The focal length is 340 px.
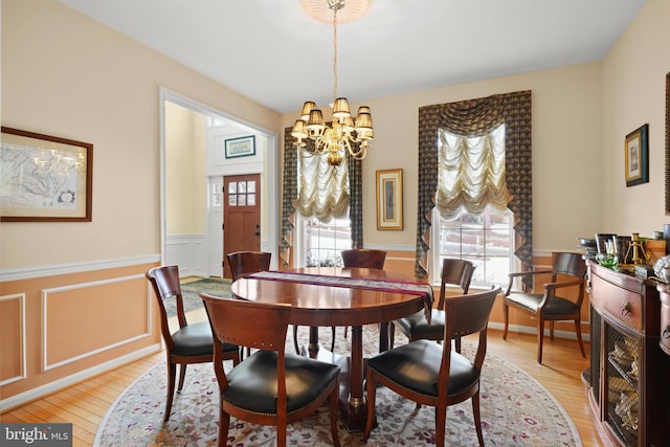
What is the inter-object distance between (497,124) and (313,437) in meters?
3.51

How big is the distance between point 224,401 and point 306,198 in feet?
11.6

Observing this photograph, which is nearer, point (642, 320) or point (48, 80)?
point (642, 320)

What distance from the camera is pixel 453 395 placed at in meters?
1.66

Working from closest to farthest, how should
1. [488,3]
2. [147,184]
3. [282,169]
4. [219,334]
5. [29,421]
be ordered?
[219,334], [29,421], [488,3], [147,184], [282,169]

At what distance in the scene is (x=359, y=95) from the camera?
447 centimetres

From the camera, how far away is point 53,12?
254 centimetres

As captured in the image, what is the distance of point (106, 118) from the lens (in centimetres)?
290

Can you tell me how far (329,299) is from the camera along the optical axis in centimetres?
191

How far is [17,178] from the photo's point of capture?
234 centimetres

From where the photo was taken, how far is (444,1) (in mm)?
2537

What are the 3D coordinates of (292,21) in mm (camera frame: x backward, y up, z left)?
(-2797, 1658, 348)

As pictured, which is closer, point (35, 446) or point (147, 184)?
point (35, 446)

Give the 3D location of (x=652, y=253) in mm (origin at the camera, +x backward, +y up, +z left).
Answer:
(-1856, -165, -1731)

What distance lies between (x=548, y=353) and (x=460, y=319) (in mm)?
2283

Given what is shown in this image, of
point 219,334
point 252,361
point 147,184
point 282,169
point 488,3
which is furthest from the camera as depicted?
point 282,169

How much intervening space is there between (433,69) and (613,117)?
1751 mm

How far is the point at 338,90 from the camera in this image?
14.0 ft

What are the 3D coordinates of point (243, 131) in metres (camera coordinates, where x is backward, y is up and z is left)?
(-6.50, 1.76, 1.75)

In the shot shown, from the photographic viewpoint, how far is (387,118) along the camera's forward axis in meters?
4.44

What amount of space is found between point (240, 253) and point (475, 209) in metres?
2.63

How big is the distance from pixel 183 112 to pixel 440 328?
6666mm

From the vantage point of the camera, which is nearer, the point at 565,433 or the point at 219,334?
the point at 219,334
